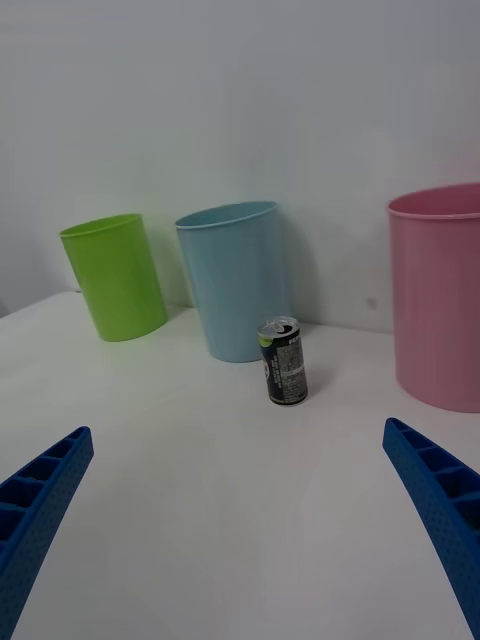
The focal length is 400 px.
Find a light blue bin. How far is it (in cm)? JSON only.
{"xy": [235, 270], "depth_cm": 55.7}
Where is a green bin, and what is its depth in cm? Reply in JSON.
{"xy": [115, 270], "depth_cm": 72.7}
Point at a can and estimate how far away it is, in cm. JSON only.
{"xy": [280, 343], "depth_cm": 46.3}
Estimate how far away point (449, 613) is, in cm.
26.6
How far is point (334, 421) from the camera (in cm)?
46.1
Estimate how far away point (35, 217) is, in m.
1.09
